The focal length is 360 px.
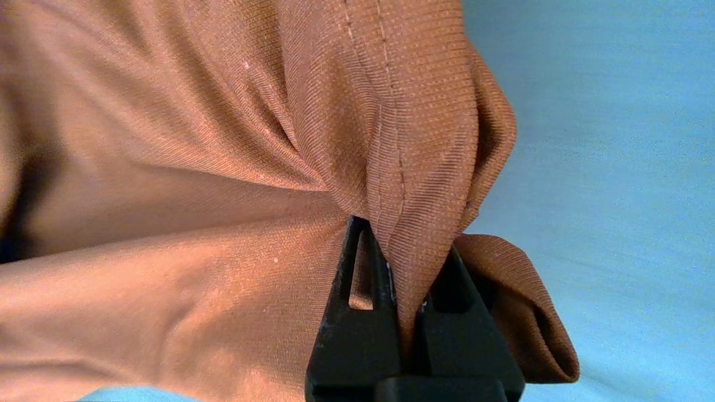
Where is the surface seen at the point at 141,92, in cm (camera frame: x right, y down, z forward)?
(-9.3, -4.7, 15.3)

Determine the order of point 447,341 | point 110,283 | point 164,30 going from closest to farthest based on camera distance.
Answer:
point 447,341, point 164,30, point 110,283

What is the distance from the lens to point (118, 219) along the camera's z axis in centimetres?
17.8

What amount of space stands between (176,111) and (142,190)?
0.159 feet

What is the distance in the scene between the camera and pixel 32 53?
0.164 meters

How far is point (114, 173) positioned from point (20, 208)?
0.064 meters

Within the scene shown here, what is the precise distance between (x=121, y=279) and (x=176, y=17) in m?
0.123

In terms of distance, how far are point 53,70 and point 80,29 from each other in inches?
1.08

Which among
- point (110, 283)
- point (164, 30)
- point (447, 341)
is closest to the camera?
point (447, 341)

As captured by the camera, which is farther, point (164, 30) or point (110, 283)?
point (110, 283)

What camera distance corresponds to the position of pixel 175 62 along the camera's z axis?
14.0 centimetres

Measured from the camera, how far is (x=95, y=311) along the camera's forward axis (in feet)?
0.604

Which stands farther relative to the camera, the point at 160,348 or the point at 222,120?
the point at 160,348

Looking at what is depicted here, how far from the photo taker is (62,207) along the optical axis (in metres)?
0.186

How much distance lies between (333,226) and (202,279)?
0.229 ft

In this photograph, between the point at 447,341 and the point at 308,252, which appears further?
the point at 308,252

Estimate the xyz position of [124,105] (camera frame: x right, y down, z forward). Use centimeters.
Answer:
(-10.1, -4.2, 15.4)

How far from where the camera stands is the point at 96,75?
0.156 m

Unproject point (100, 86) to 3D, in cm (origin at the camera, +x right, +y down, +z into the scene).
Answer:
(-11.3, -5.1, 15.6)

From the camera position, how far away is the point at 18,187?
185 mm

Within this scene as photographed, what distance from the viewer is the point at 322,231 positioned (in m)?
0.145

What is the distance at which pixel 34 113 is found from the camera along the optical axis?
0.174m

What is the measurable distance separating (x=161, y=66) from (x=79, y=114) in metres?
0.060
